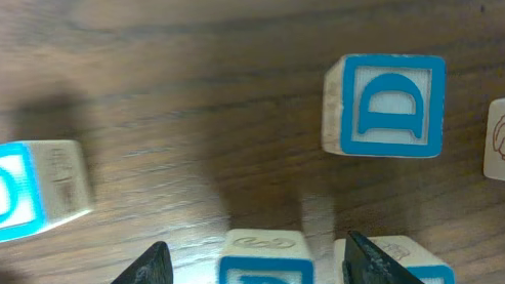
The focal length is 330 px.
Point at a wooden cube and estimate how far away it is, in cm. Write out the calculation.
Position in the image: (13, 184)
Endpoints: (4, 145), (25, 236)
Span in pixels = √((25 - 4)² + (236 - 145)²) = 93 px
True span ≈ 3.0 cm
Distance from the camera = focal length · true span / span in pixels = 330 · 3.0 / 93 = 10.6 cm
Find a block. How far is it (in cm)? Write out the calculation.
Position in the image: (385, 89)
Endpoints: (381, 155), (385, 55)
Span in pixels = √((385 - 381)² + (155 - 55)²) = 100 px
True span ≈ 3.0 cm
Distance from the camera = focal length · true span / span in pixels = 330 · 3.0 / 100 = 9.9 cm
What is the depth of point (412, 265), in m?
0.101
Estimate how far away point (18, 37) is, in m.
0.135
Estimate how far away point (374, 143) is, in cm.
9.9
